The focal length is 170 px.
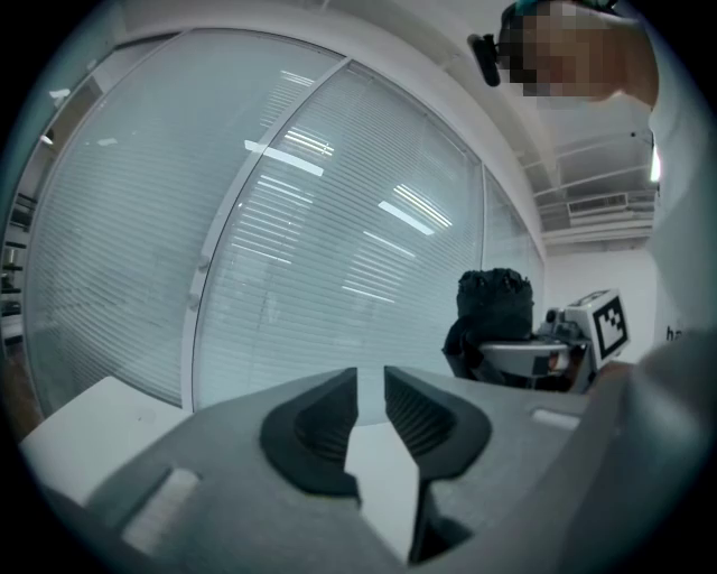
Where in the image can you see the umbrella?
(494, 299)

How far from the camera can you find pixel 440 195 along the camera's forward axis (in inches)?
28.94

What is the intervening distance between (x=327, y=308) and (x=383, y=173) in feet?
1.791

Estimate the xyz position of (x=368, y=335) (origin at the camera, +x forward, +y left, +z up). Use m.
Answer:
(0.552, -0.019, -0.165)

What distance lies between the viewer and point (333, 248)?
1.630ft

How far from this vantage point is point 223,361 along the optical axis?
1.157ft

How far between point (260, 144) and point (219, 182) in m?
0.172

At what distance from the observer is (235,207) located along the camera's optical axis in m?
0.364

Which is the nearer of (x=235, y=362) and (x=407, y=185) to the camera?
(x=235, y=362)

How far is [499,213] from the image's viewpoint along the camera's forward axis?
1.088 meters

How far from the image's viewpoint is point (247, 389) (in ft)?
1.233

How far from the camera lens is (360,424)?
1.746 feet

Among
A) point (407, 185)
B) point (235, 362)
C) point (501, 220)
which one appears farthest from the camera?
point (501, 220)

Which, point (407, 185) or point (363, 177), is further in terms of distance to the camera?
point (407, 185)

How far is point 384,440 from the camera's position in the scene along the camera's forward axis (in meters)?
0.511

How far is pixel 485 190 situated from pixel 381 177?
0.973 m

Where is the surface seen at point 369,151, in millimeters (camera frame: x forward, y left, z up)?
(551, -26, 520)

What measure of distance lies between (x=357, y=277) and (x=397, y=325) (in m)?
0.235
